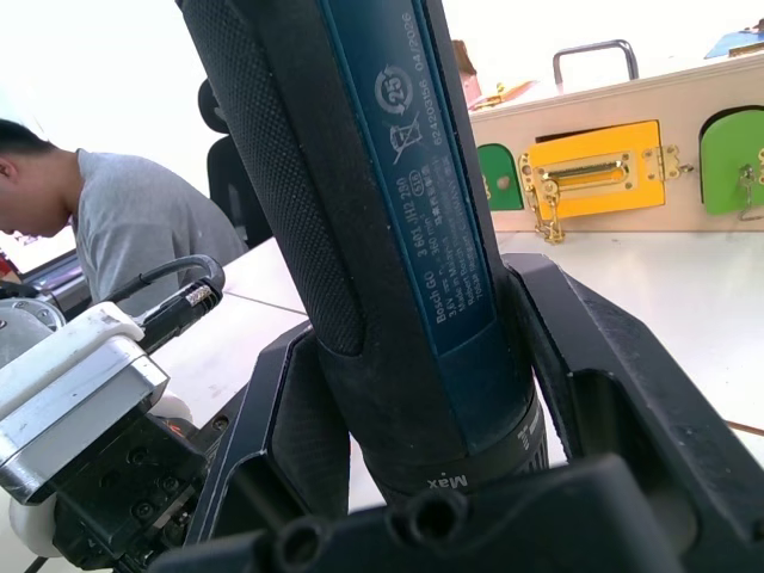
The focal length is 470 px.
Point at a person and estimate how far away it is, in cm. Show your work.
Pixel: (118, 227)
Opposite edges: (92, 299), (132, 155)
Apparent size = sqrt((132 - 92)^2 + (299 - 155)^2) = 149 px
Physical size ≈ 28.9 cm
Depth = focal length * physical size / apparent size = 470 * 28.9 / 149 = 91.2 cm
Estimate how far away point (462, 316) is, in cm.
6.9
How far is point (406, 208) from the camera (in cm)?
6.1
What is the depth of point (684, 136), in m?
0.34
